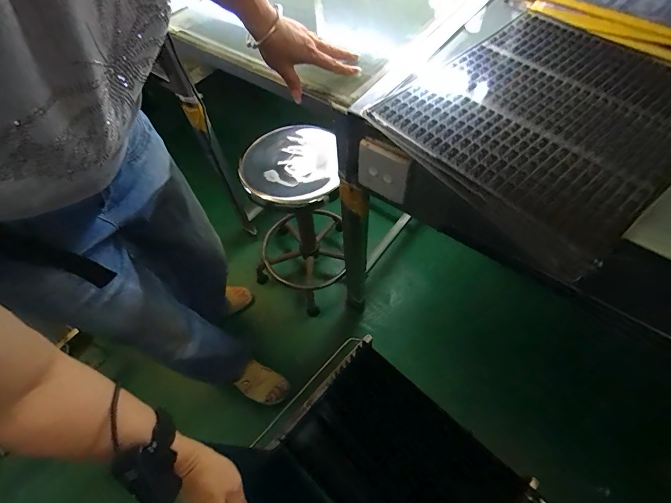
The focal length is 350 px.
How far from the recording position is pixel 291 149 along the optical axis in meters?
0.865

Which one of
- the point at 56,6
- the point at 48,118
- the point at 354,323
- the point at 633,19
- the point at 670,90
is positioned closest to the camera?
the point at 56,6

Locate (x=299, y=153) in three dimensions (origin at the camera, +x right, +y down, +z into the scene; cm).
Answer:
(-9.0, -24.5, 86.5)

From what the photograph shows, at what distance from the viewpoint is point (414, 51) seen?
982 mm

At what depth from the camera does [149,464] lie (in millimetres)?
355

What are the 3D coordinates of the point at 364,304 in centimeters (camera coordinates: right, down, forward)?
(9.6, 17.9, 116.4)

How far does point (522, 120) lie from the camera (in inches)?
18.65

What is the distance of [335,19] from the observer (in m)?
1.010

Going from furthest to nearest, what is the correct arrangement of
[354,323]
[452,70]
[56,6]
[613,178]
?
1. [354,323]
2. [452,70]
3. [613,178]
4. [56,6]

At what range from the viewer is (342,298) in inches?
46.42

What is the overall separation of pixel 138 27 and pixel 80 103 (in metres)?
0.076

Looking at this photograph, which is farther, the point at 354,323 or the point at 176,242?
the point at 354,323

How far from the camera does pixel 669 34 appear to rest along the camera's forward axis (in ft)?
1.753

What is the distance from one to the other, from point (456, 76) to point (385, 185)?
535 mm

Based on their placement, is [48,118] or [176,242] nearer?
[48,118]

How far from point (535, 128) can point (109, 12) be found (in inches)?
18.79

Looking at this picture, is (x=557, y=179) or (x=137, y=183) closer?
(x=557, y=179)

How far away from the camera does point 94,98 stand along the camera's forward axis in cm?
23.6

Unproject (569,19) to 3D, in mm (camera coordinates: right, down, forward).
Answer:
(404, -401, 599)

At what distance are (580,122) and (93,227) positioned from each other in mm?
703

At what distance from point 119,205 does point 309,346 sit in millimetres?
778

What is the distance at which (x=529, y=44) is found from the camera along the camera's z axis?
56.0 centimetres

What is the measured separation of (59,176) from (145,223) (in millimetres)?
381
